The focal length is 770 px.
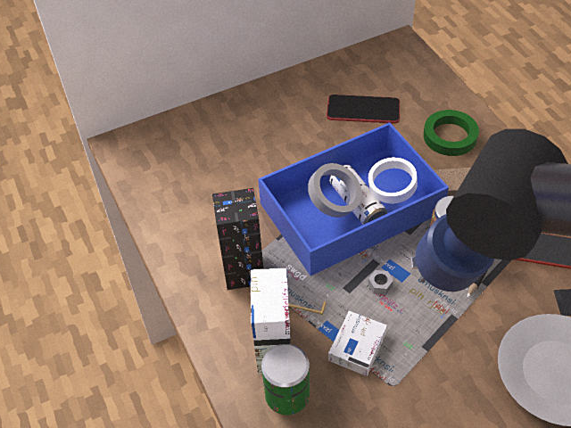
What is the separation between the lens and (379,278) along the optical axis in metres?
1.413

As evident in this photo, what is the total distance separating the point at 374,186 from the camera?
4.780 ft

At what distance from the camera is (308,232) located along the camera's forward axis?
1.486 metres

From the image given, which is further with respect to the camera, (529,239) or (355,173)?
(355,173)

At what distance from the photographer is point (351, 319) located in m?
1.333

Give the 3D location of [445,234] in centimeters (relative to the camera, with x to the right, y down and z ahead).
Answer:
(18.3, 2.3, 88.4)

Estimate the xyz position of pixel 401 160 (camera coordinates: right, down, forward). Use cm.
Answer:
(22.3, -10.2, 147.9)

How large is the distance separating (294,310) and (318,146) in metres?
0.406

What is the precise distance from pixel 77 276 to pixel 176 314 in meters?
1.247

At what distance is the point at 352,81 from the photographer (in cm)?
175.5

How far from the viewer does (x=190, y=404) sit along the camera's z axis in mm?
2243

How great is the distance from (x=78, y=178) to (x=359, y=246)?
1.637 meters

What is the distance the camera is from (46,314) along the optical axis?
2449mm

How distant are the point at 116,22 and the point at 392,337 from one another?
79.1 centimetres

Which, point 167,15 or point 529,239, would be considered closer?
point 529,239

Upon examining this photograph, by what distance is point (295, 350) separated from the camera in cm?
121.0

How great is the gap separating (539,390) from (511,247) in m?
0.618

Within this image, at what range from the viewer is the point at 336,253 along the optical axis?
141.6 cm

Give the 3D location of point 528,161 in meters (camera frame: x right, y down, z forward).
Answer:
(0.231, -0.050, 0.734)

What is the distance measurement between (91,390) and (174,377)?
0.245m
